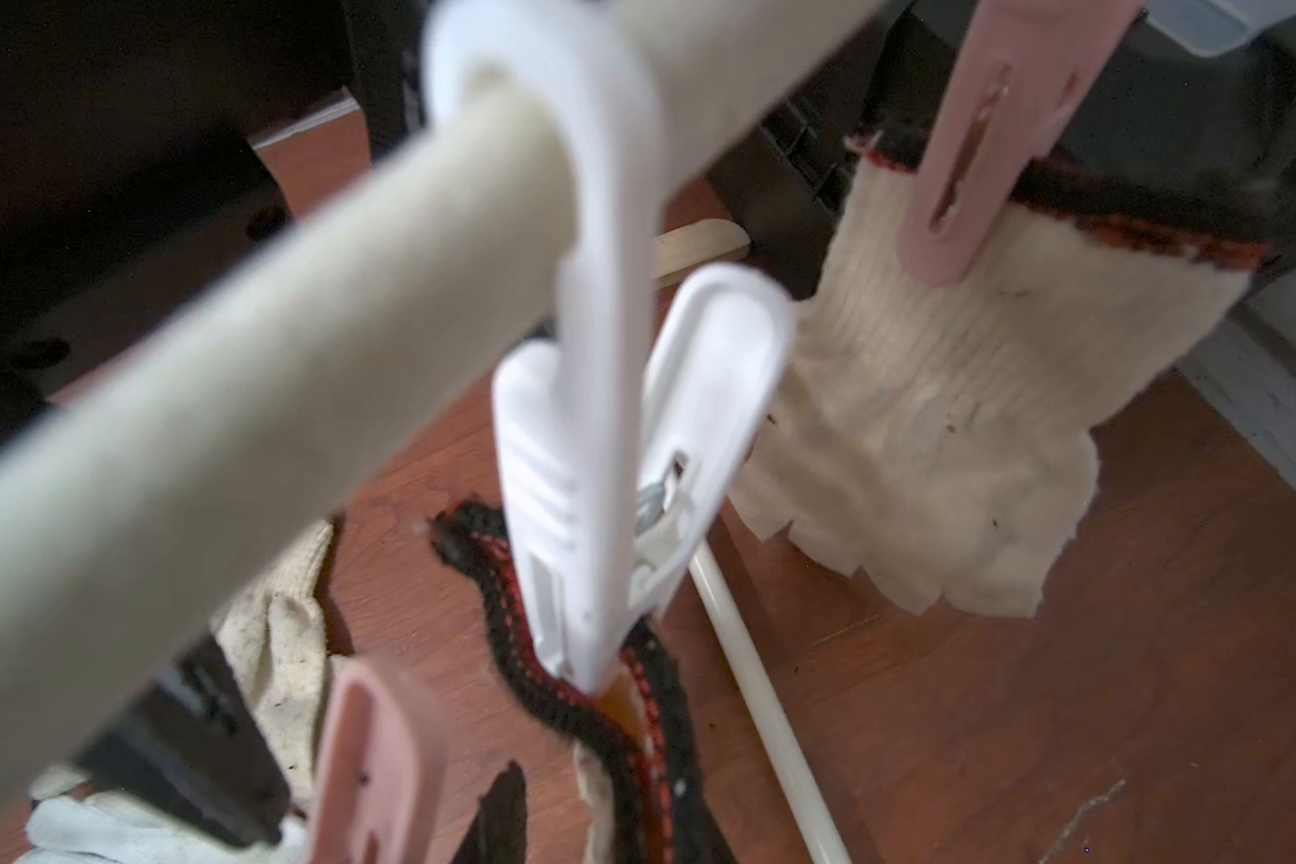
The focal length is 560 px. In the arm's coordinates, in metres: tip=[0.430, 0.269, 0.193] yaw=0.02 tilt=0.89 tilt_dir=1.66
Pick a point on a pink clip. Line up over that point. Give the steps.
Pink clip: at (974, 141)
Going straight down, the gripper lands at: (631, 772)
Error right in the picture ≈ 0.070 m
Error up in the picture ≈ 0.102 m
Picture right, in the arm's axes = (cos(yaw), sin(yaw)) = (cos(0.02), sin(0.02)) = (1.000, 0.020)
Picture up, in the arm's axes = (-sin(yaw), cos(yaw)) = (-0.020, 1.000)
Move = error right × picture right + error up × picture up = 0.070 × (1.000, 0.020) + 0.102 × (-0.020, 1.000) = (0.068, 0.103) m
Target = tip + move = (0.430, 0.269) + (0.068, 0.103) = (0.498, 0.372) m
Length of the move = √(0.068² + 0.103²) = 0.123 m
Lined up already (within 0.02 m)? 0.123 ≥ 0.02, so no
